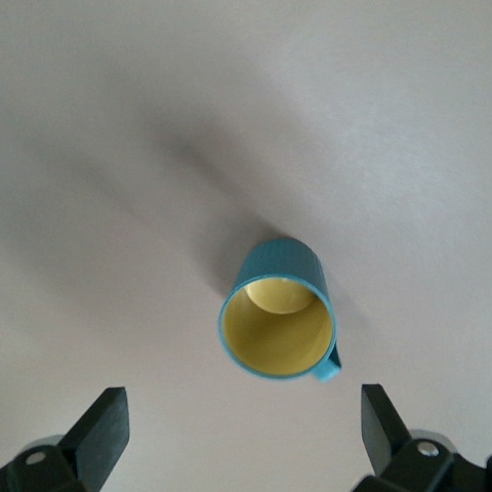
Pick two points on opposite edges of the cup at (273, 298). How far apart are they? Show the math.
True span ≈ 11.0 cm
Opposite edges: (267, 241), (283, 379)
Span in pixels = √((283 − 267)² + (379 − 241)²) = 139 px
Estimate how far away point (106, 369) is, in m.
0.400
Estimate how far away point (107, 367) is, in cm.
40.0
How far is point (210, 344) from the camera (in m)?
0.383
